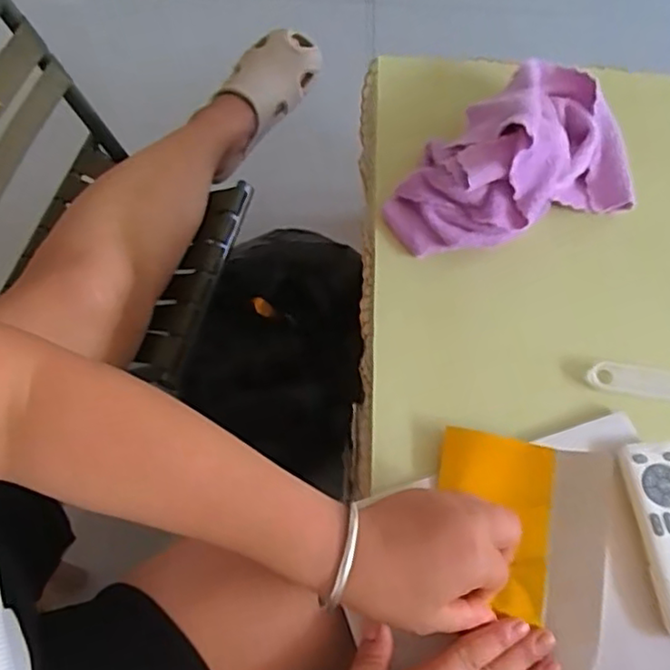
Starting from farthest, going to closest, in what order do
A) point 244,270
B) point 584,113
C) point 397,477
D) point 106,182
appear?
point 244,270, point 106,182, point 584,113, point 397,477

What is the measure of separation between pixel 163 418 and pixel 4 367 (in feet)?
0.300

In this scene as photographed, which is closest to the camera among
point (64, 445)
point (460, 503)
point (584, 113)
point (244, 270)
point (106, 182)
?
point (64, 445)

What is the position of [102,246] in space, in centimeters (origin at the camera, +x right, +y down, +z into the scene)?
(-22.9, -8.7, 61.7)

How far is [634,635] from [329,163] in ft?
3.867

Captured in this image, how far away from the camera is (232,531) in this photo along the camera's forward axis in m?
0.360

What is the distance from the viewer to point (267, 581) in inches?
16.17

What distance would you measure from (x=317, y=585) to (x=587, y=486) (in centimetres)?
19.5

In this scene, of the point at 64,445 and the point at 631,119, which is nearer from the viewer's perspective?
the point at 64,445

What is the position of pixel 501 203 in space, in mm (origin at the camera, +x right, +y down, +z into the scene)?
(129, -102, 511)

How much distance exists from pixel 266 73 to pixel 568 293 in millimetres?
606

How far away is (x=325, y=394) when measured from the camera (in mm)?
805

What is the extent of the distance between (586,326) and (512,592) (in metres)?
0.221

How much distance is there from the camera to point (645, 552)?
0.428 meters

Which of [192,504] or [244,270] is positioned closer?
[192,504]

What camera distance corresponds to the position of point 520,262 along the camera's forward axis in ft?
1.775

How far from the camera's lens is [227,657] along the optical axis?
1.322ft

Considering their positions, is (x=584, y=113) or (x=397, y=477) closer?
(x=397, y=477)

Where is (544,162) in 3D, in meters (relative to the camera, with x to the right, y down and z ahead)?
(0.160, -0.132, 0.508)

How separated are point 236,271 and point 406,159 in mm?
360

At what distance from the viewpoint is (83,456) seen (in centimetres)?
34.8

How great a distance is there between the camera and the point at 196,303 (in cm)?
75.6

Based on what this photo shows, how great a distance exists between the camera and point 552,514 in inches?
17.03
